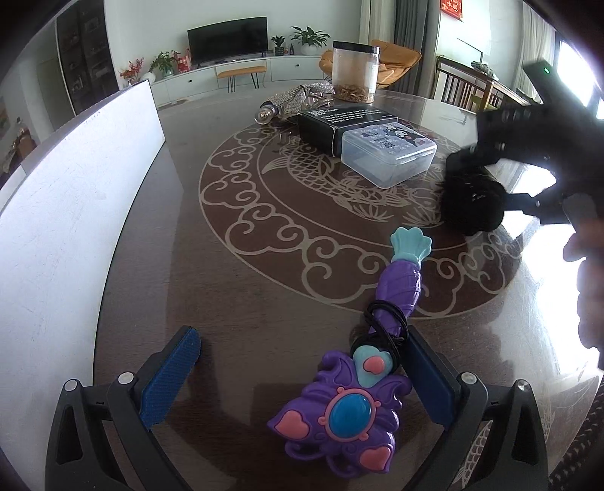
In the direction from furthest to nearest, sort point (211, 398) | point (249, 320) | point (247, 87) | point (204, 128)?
point (247, 87)
point (204, 128)
point (249, 320)
point (211, 398)

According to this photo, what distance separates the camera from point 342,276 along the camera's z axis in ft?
0.466

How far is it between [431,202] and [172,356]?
220 mm

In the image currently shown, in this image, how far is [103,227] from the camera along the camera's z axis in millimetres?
140

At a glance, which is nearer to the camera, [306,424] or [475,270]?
[306,424]

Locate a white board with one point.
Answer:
(68,212)

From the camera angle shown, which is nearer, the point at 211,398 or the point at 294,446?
the point at 294,446

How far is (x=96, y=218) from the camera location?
0.130 metres

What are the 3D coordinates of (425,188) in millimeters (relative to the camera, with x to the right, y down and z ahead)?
(126, -72, 191)

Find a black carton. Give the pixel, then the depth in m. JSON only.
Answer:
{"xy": [336, 125], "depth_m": 0.191}

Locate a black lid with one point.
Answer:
(356, 47)

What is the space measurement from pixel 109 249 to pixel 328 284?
0.176 meters

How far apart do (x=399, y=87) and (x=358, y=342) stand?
9.519 feet

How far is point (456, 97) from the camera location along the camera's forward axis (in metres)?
1.441

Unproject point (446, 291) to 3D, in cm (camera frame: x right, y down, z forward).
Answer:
(10.2, 1.9, 13.3)

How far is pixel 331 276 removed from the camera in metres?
0.143

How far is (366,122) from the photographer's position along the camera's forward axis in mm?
198

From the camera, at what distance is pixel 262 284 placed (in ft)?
0.460

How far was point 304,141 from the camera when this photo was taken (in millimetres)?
238

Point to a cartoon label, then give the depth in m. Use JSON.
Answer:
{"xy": [402, 135], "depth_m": 0.187}

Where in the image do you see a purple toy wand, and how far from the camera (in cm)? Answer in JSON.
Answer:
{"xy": [340, 400], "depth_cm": 8.0}

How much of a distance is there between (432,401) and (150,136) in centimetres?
35.6
